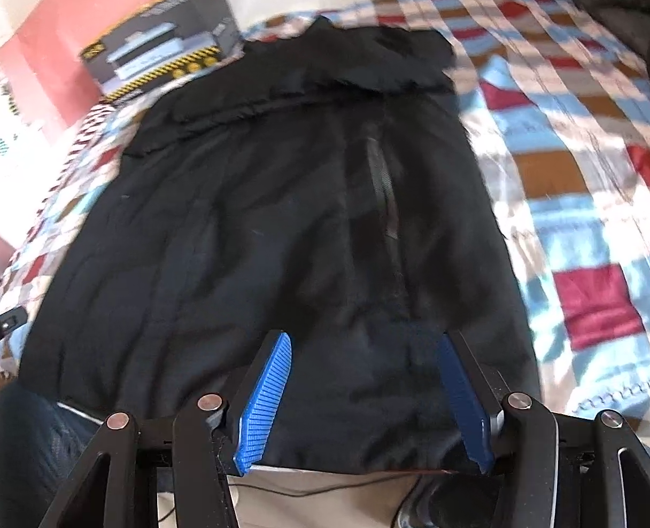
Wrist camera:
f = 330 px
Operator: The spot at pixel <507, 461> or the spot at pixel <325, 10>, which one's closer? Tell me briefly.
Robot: I'd say the spot at pixel <507, 461>.
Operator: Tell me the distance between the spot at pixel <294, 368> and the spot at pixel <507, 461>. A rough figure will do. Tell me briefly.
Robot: My estimate is 138 mm.
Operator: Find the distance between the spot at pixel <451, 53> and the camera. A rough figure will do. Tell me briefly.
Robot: The spot at pixel <451, 53> sits about 376 mm away.
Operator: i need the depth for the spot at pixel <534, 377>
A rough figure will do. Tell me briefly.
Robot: Roughly 141 mm.
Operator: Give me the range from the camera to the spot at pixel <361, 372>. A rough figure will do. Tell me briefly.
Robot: Approximately 171 mm.
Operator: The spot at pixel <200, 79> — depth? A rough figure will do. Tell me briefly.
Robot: I'd estimate 441 mm.
